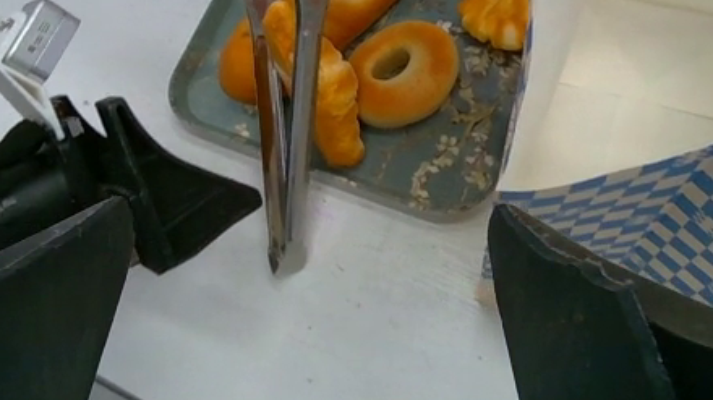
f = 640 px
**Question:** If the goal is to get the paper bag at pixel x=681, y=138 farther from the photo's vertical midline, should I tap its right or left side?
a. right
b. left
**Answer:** b

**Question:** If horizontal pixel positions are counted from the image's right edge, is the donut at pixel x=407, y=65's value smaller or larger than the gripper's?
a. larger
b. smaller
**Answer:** b

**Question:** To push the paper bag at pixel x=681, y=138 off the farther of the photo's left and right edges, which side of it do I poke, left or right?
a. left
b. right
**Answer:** b

